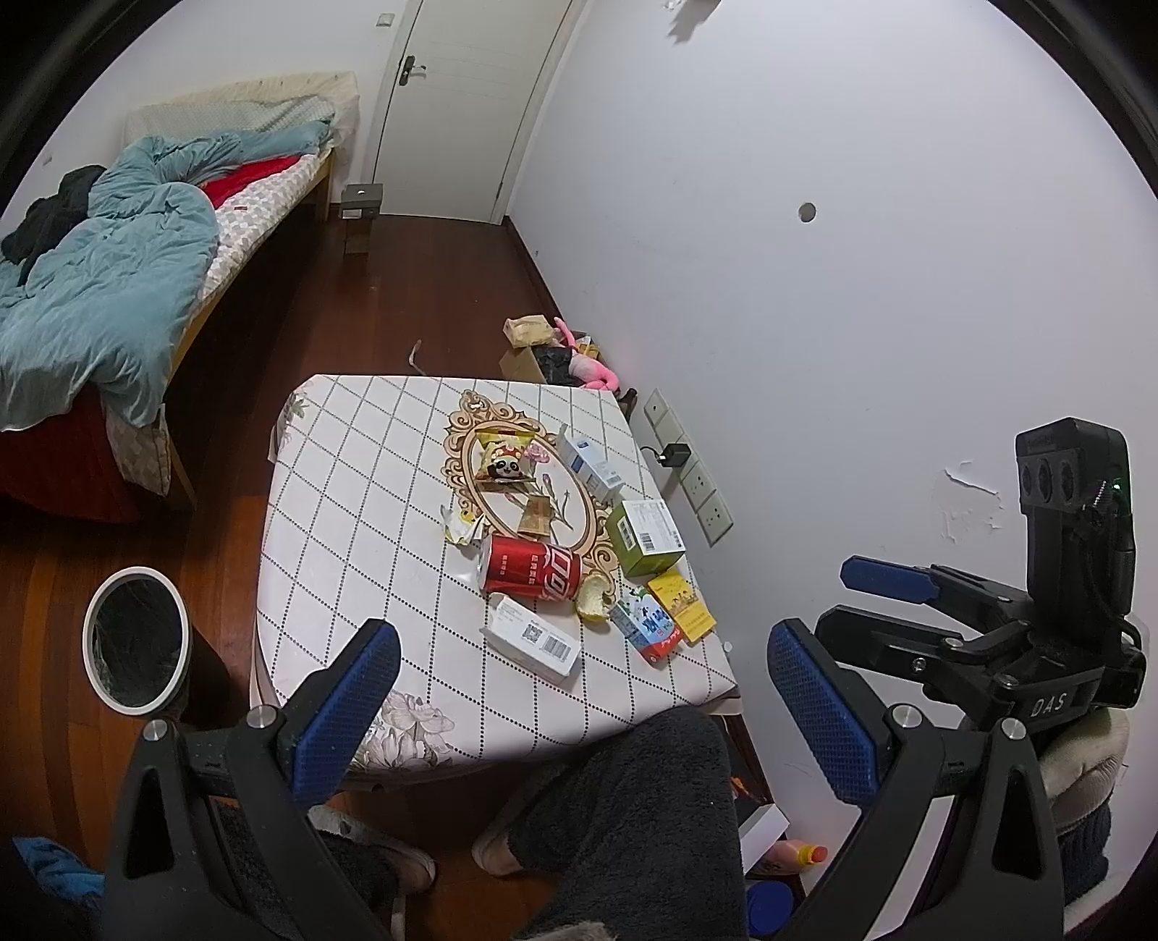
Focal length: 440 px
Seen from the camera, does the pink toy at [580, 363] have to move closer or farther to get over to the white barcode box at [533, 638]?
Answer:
Closer.
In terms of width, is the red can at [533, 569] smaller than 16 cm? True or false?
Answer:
True.
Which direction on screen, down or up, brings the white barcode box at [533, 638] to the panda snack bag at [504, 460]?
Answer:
Up.
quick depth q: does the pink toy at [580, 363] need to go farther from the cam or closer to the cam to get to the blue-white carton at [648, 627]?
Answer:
Closer.
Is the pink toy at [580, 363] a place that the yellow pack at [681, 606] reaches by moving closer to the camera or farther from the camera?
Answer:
Farther.
